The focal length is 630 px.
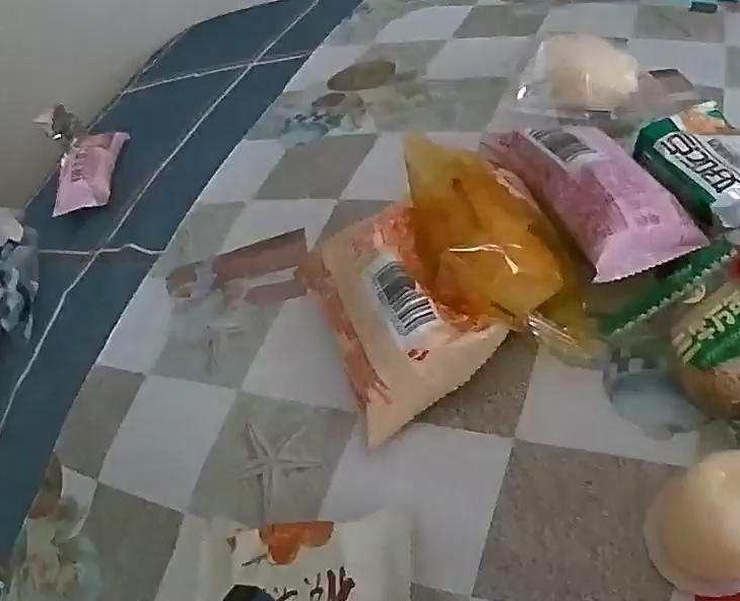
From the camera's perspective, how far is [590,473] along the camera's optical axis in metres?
0.197

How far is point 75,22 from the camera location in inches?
29.45

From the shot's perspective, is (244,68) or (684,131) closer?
(684,131)

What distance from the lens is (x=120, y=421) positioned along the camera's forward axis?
29.8cm

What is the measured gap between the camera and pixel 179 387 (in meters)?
0.296

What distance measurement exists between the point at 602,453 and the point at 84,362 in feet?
0.941

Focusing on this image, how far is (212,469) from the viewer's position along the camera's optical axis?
0.843 ft

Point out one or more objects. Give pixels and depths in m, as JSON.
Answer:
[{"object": "small pink sweet", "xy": [89, 171], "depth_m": 0.446}, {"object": "white packet", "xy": [321, 595], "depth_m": 0.182}, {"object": "round pale jelly cup", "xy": [712, 519], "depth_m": 0.144}, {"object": "peach packet", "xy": [392, 316], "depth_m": 0.228}, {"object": "pink packet", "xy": [595, 199], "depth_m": 0.226}, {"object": "yellow bag", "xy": [478, 235], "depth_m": 0.227}]

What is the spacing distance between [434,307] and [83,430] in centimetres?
20.5

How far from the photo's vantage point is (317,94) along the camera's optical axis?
43.4 cm

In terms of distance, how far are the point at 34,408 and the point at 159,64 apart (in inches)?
17.08

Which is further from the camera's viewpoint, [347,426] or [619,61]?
[619,61]

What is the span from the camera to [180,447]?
272 millimetres

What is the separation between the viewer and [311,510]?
22.7cm

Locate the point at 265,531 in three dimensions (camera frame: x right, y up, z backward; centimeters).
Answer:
(-3.9, -7.8, -20.6)

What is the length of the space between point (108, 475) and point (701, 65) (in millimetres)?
401

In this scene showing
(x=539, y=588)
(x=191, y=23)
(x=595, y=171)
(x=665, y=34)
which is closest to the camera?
(x=539, y=588)

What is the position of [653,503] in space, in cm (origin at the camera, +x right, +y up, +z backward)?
(9.2, -6.6, -18.1)
